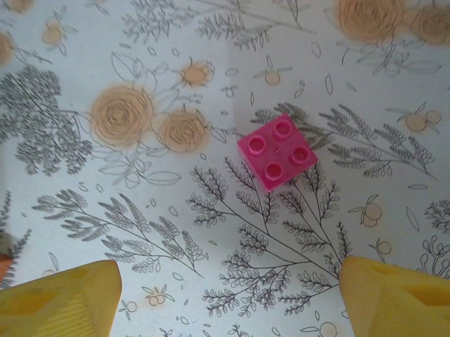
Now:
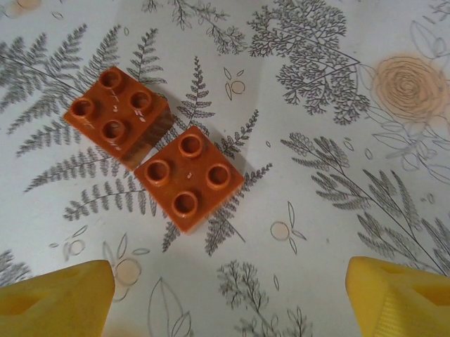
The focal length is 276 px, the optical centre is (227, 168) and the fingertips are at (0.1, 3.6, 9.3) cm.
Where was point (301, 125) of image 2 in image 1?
[44, 188]
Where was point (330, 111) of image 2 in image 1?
[63, 166]
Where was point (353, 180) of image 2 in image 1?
[92, 214]
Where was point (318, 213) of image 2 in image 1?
[73, 251]
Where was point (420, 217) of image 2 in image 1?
[147, 221]
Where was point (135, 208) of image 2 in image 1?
out of view
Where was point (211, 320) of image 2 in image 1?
out of view
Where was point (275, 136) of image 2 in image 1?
[27, 206]
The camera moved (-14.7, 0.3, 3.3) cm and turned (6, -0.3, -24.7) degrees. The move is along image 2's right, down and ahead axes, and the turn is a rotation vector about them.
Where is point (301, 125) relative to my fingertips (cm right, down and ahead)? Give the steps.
In image 1: (44, 188)
Lens distortion: small
Corrected for the turn = (44, 188) rotated by (-6, 0.3, 24.7) degrees = (49, 138)
Disparity in x = 49 - 301 = -252 px
Pixels from centre = 49 - 227 = -178 px
Depth = (focal length · move right - pixels from centre · move ahead) / disparity = (276 · (-14.7) - (-178) · 3.3) / (-252) = (-4057.2 - (-587.4)) / (-252) = -3469.8 / (-252) = 13.8 cm
Right of the camera = (x - centre x) · depth / focal length = (301 - 227) · 13.8 / 276 = 3.7 cm
Down from the camera = (y - centre y) · depth / focal length = (125 - 168) · 13.8 / 276 = -2.1 cm
Offset = (right, down, depth) - fingertips = (3.7, -2.1, 13.8) - (0.1, 3.6, 9.3) = (3.6, -5.7, 4.5) cm
If I closed now, would that point be between the fingertips? no
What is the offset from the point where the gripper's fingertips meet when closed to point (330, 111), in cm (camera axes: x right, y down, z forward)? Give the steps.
In image 1: (63, 166)
Lens distortion: small
Corrected for the turn = (63, 166) rotated by (-6, 0.3, 24.7) degrees = (76, 127)
Disparity in x = 76 - 330 = -254 px
Pixels from centre = 76 - 227 = -151 px
Depth = (focal length · move right - pixels from centre · move ahead) / disparity = (276 · (-14.7) - (-151) · 3.3) / (-254) = (-4057.2 - (-498.3)) / (-254) = -3558.9 / (-254) = 14.0 cm
Right of the camera = (x - centre x) · depth / focal length = (330 - 227) · 14.0 / 276 = 5.2 cm
Down from the camera = (y - centre y) · depth / focal length = (111 - 168) · 14.0 / 276 = -2.9 cm
Offset = (right, down, depth) - fingertips = (5.2, -2.9, 14.0) - (0.1, 3.6, 9.3) = (5.1, -6.5, 4.7) cm
If I closed now, would that point be between the fingertips? no
